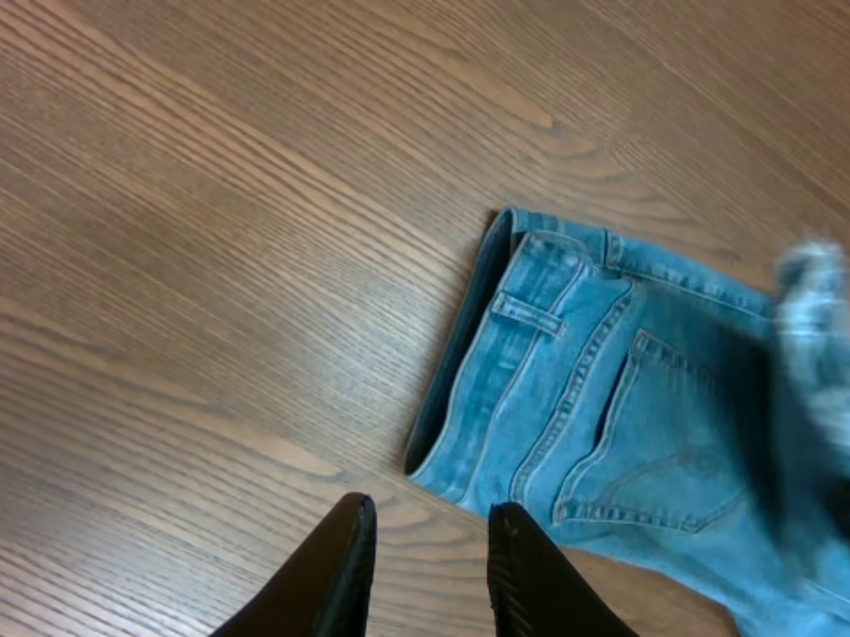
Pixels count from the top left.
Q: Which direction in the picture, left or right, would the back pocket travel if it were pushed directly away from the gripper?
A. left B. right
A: B.
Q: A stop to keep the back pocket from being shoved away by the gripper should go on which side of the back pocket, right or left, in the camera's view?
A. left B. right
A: B.
